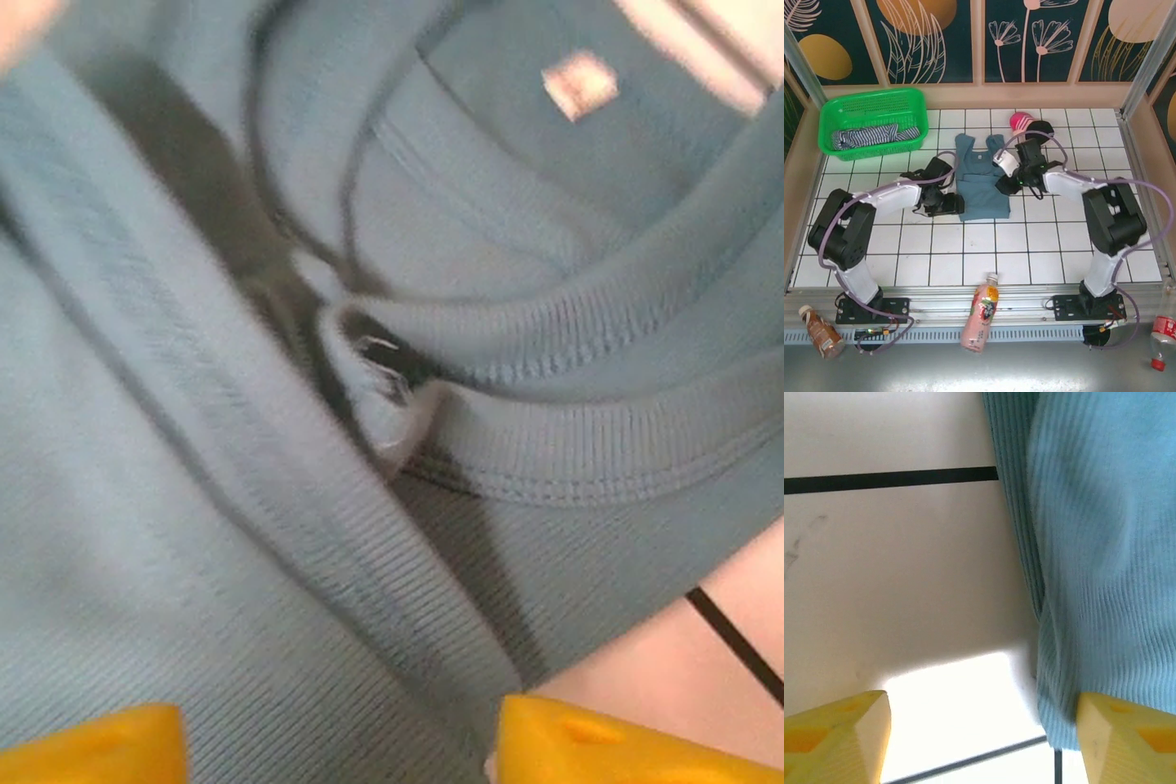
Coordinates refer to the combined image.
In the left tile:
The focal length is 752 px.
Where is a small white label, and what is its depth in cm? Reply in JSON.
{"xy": [579, 87], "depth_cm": 17.8}
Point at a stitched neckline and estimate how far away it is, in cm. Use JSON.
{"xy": [607, 448], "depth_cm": 15.9}
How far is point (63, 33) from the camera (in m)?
0.179
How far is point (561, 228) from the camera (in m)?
0.170
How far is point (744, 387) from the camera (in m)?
0.162
